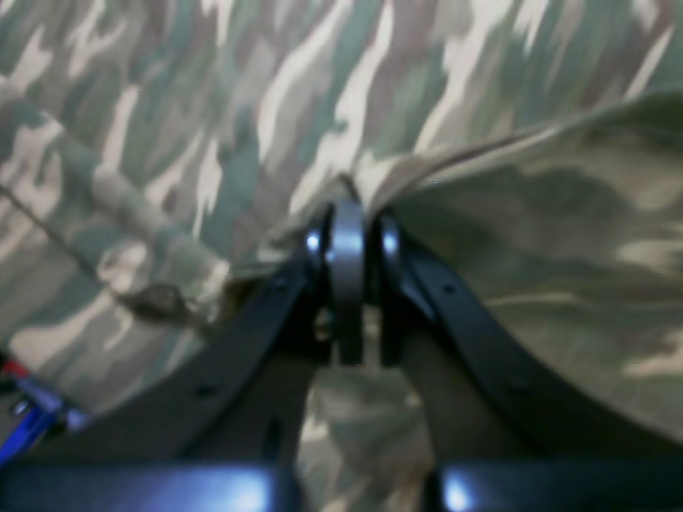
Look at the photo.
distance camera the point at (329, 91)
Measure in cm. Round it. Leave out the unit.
19
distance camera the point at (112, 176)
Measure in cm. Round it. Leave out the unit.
19
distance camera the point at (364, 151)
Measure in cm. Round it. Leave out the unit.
18
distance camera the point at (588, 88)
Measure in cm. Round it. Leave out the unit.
17
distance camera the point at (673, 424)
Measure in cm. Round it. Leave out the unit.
15
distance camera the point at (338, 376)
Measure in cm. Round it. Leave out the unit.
17
